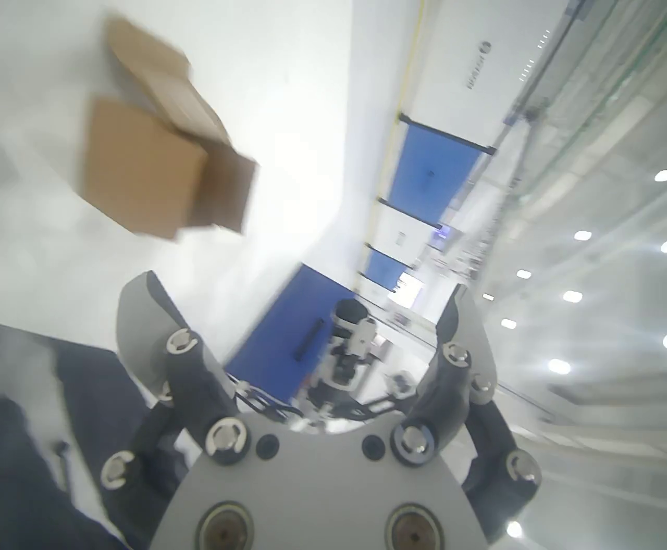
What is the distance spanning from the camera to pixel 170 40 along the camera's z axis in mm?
197

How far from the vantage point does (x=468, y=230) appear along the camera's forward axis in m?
5.88

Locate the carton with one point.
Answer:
[155, 155]

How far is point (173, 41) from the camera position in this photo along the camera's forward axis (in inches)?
7.82

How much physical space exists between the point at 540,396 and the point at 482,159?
5.07 m

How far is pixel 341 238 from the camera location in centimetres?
361.5

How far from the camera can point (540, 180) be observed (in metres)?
5.03

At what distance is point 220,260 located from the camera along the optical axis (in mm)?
416

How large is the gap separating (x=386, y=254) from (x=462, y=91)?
2979 millimetres

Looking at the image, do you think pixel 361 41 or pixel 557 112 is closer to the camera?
pixel 361 41

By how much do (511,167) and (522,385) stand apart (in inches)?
180.08

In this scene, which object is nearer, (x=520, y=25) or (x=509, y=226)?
(x=520, y=25)

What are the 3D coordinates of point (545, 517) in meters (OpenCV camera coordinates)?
(3.869, 4.238, 3.772)

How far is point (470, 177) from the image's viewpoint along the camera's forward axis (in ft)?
10.18

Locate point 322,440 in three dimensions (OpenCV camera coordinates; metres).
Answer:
(0.000, 0.040, 0.060)

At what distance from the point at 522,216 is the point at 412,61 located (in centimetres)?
487.5

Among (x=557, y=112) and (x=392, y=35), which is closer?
(x=392, y=35)

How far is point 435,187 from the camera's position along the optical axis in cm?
343.1
